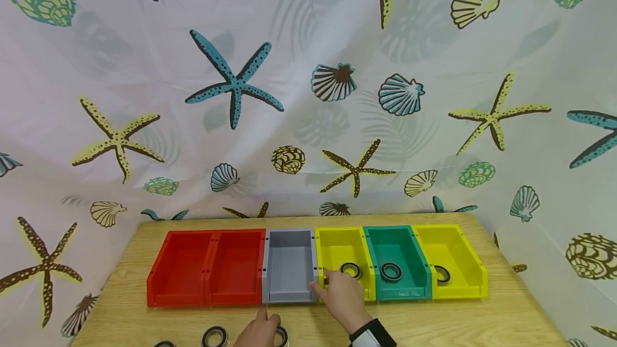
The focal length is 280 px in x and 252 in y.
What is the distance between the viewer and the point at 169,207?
77.6cm

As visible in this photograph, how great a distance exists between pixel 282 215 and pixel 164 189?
331 millimetres

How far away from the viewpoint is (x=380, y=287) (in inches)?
24.37

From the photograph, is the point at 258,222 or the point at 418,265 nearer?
the point at 418,265

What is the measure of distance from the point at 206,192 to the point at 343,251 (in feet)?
1.334

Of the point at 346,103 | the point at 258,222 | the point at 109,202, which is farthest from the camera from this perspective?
the point at 258,222

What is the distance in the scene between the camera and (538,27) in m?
0.499

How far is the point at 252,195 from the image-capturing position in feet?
2.497

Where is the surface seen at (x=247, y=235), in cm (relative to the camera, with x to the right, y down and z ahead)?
(-15.2, 16.8, 68.5)

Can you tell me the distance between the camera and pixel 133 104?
21.32 inches

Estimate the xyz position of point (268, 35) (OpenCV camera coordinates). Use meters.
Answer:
(-0.070, -0.266, 0.475)

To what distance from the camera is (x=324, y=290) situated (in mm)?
561

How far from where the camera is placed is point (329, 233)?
73.7 cm

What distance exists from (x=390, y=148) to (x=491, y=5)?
33.5 centimetres

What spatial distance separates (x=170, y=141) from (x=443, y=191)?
741mm

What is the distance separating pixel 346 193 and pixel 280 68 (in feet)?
1.323

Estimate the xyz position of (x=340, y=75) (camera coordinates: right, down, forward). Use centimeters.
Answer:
(5.9, -20.5, 51.6)

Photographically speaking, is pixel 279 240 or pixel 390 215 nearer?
pixel 279 240

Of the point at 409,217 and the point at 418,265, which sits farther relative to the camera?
the point at 409,217

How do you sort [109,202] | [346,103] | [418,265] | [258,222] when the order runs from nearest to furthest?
[346,103], [109,202], [418,265], [258,222]

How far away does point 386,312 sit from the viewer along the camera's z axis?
615 mm

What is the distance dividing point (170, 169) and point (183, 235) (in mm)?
184

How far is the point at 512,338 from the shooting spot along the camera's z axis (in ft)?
1.892
